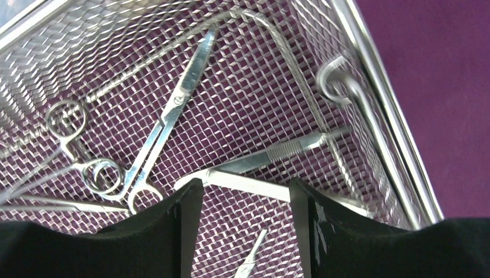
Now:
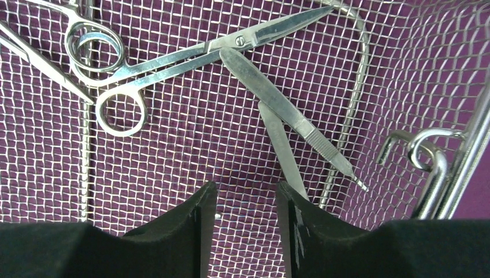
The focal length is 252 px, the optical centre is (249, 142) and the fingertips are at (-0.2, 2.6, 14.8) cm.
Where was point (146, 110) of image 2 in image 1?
[160, 190]
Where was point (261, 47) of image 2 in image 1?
[195, 91]
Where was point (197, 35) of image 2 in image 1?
[150, 118]
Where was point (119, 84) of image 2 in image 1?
[133, 185]
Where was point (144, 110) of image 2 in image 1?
[159, 191]
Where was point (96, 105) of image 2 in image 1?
[130, 209]
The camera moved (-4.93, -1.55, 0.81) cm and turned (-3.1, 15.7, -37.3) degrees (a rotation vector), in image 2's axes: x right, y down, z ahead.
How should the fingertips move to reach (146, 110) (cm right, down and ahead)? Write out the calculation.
Same point in image 1: (160, 190)
Lens distortion: small
Corrected for the turn = (160, 190) rotated by (3.1, -15.7, 37.3) degrees = (68, 86)
Parallax in x = 68 - 146 = -78 px
Pixels from centre = 68 - 249 = -181 px
Depth = (focal length * move right - pixels from centre * move ahead) / parallax = (252 * (-4.93) - (-181) * 0.81) / (-78) = (-1242.36 - (-146.61)) / (-78) = -1095.75 / (-78) = 14.0 cm
Right of the camera = (x - centre x) * depth / focal length = (146 - 249) * 14.0 / 252 = -5.7 cm
Down from the camera = (y - centre y) * depth / focal length = (110 - 142) * 14.0 / 252 = -1.8 cm
Offset = (right, down, depth) - fingertips = (-5.7, -1.8, 14.0) - (-0.2, 2.6, 14.8) = (-5.5, -4.4, -0.8) cm
If I closed now, would that point be between the fingertips? no
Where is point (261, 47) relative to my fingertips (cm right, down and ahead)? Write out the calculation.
Same point in image 1: (195, 91)
Lens distortion: small
Corrected for the turn = (195, 91) rotated by (3.1, -15.7, 37.3) degrees = (173, 25)
Parallax in x = 173 - 261 = -88 px
Pixels from centre = 173 - 249 = -76 px
Depth = (focal length * move right - pixels from centre * move ahead) / parallax = (252 * (-4.93) - (-76) * 0.81) / (-88) = (-1242.36 - (-61.56)) / (-88) = -1180.8 / (-88) = 13.4 cm
Right of the camera = (x - centre x) * depth / focal length = (261 - 249) * 13.4 / 252 = 0.6 cm
Down from the camera = (y - centre y) * depth / focal length = (47 - 142) * 13.4 / 252 = -5.1 cm
Offset = (right, down, depth) - fingertips = (0.6, -5.1, 13.4) - (-0.2, 2.6, 14.8) = (0.8, -7.7, -1.4) cm
If I closed now, would that point be between the fingertips? no
